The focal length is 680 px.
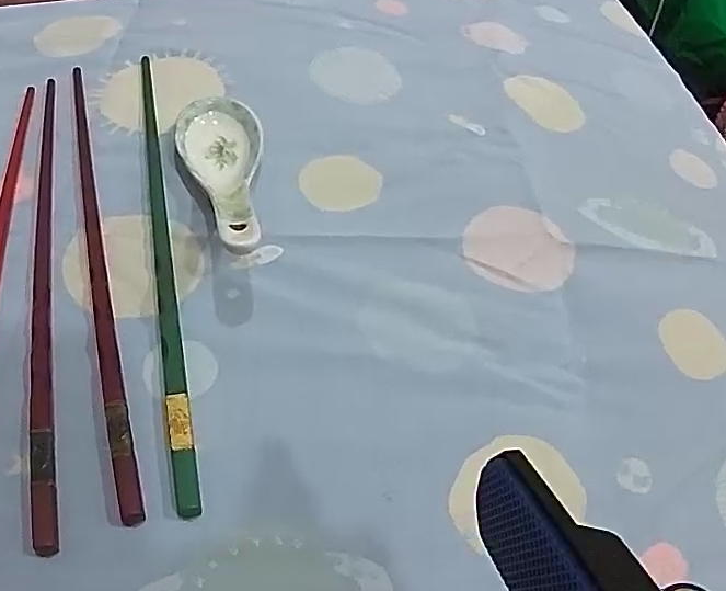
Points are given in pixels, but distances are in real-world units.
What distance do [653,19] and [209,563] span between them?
3.338ft

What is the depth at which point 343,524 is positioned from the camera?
0.194m

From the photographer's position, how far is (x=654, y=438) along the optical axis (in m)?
0.230

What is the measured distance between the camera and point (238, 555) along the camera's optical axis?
0.183 m

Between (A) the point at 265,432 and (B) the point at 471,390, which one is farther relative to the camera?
(B) the point at 471,390

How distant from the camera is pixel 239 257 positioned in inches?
9.94

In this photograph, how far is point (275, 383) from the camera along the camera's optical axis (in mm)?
221

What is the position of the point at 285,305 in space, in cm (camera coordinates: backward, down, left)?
(-24.1, 0.4, 2.8)

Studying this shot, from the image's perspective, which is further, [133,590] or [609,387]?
[609,387]

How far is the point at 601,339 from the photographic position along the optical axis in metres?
0.253

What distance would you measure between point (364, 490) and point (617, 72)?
316 mm

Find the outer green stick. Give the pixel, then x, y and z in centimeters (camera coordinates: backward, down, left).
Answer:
(170,308), at (-23.1, 0.5, 6.7)

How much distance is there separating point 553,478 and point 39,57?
0.323m

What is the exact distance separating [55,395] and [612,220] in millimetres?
245

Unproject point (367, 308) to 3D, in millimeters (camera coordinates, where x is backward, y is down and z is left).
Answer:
(-246, 5, -2)

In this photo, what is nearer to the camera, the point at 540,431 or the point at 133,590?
the point at 133,590

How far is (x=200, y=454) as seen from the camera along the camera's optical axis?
201 millimetres

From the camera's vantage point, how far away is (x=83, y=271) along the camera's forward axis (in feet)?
0.780
